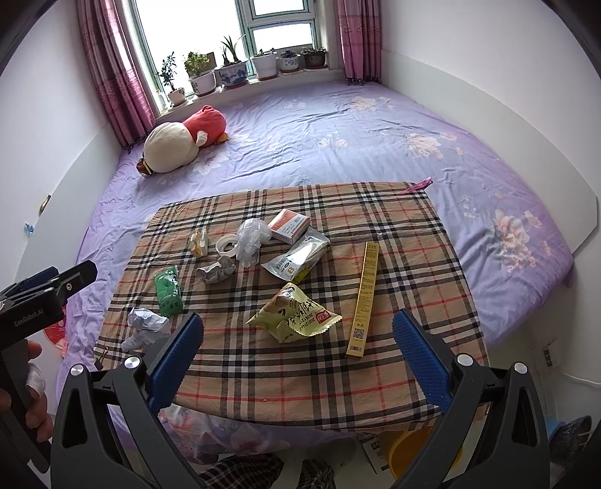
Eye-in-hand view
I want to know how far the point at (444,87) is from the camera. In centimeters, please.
90.8
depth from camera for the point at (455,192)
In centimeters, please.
71.0
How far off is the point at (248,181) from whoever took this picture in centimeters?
85.3
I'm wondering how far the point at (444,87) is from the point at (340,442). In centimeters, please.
165.8
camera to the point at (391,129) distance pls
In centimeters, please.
103.1
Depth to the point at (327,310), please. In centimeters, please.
26.5
